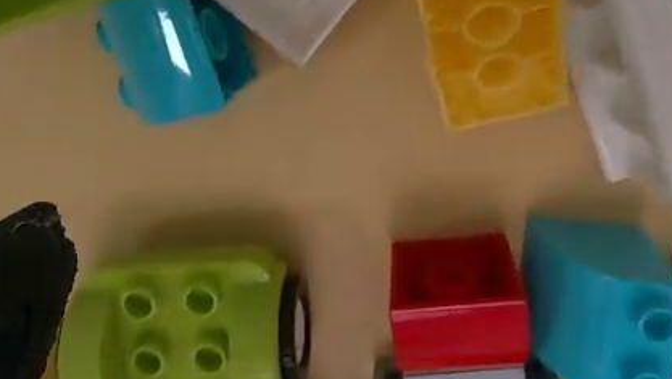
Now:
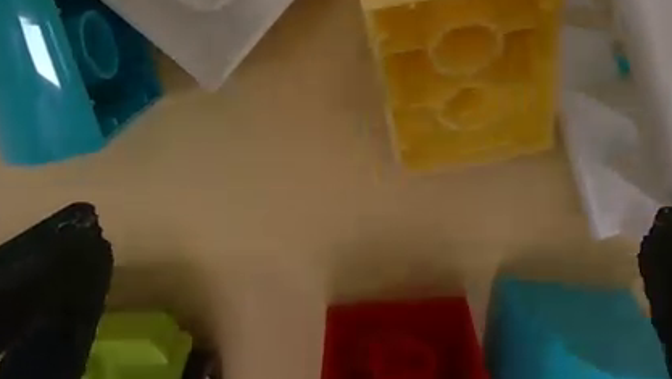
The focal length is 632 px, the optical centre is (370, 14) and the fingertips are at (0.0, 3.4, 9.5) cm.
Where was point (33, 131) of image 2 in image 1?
[167, 97]
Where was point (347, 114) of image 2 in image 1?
[407, 82]
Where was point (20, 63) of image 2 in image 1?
[159, 48]
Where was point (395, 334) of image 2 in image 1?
[448, 258]
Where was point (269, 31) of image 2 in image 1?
[343, 18]
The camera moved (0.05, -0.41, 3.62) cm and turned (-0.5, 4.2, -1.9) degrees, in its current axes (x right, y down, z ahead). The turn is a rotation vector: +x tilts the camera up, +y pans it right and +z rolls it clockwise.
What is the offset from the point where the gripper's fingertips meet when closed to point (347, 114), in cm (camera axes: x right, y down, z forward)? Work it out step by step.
Same point in image 1: (407, 82)
Lens distortion: small
Corrected for the turn = (407, 82) rotated by (0.5, -4.2, 1.9) degrees = (358, 77)
Disparity in y = 77 - 114 = -37 px
Pixels from centre = 77 - 14 = 63 px
Depth = (focal length × move down - pixels from centre × move ahead) / disparity = (632 × (-0.41) - 63 × 3.62) / (-37) = (-259.12 - 228.06) / (-37) = -487.18 / (-37) = 13.2 cm
Right of the camera = (x - centre x) × depth / focal length = (347 - 370) × 13.2 / 632 = -0.5 cm
Down from the camera = (y - centre y) × depth / focal length = (114 - 14) × 13.2 / 632 = 2.1 cm
Offset = (right, down, depth) - fingertips = (-0.5, 2.1, 13.2) - (0.0, 3.4, 9.5) = (-0.5, -1.3, 3.7) cm
Would the fingertips close on that exact spot? no
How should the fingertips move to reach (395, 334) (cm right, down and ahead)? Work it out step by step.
Same point in image 1: (448, 258)
Lens distortion: small
Corrected for the turn = (448, 258) rotated by (0.5, -4.2, 1.9) degrees = (393, 252)
Disparity in y = 252 - 334 = -82 px
Pixels from centre = 252 - 14 = 238 px
Depth = (focal length × move down - pixels from centre × move ahead) / disparity = (632 × (-0.41) - 238 × 3.62) / (-82) = (-259.12 - 861.56) / (-82) = -1120.68 / (-82) = 13.7 cm
Right of the camera = (x - centre x) × depth / focal length = (395 - 370) × 13.7 / 632 = 0.5 cm
Down from the camera = (y - centre y) × depth / focal length = (334 - 14) × 13.7 / 632 = 6.9 cm
Offset = (right, down, depth) - fingertips = (0.5, 6.9, 13.7) - (0.0, 3.4, 9.5) = (0.5, 3.5, 4.2) cm
Would the fingertips close on that exact spot? no
